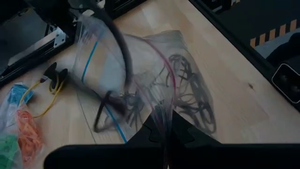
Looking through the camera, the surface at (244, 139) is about 20.0 cm away.
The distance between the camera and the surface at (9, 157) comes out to 30.3 cm.
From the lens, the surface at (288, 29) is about 94.4 cm away.
